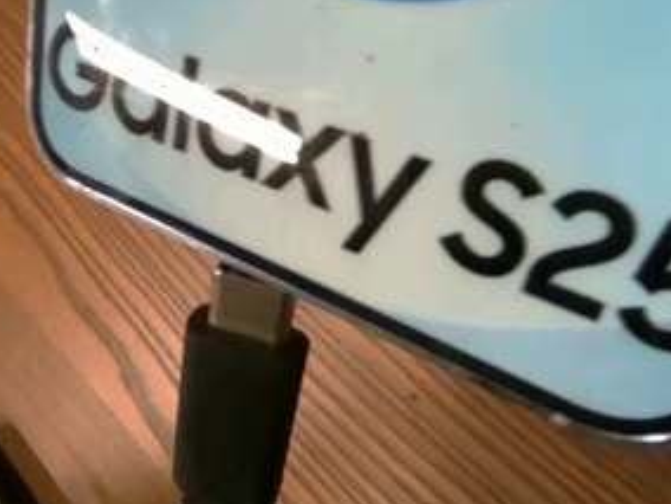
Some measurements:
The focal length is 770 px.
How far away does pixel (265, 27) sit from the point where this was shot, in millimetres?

It's about 62 mm away.

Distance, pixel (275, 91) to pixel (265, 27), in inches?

It comes to 0.2 in.

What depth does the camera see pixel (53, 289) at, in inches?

Roughly 17.3 in from the viewpoint.

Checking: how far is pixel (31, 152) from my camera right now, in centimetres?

Somewhere near 46.3 cm.

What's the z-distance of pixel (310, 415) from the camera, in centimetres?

Around 34.1 cm.

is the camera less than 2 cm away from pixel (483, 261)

No.

